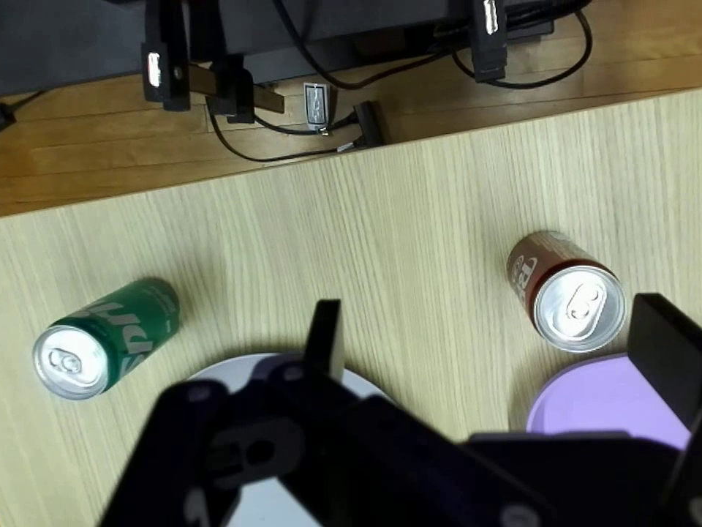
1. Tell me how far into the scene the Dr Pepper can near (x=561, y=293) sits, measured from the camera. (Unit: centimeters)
31.5
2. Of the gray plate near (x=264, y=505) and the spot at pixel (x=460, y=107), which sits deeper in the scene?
spot at pixel (x=460, y=107)
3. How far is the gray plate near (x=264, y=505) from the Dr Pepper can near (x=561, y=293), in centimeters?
33.5
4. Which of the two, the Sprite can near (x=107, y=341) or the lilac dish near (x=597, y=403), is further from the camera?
lilac dish
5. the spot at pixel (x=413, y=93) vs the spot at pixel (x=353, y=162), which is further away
spot at pixel (x=413, y=93)
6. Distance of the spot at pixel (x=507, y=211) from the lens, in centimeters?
40.9
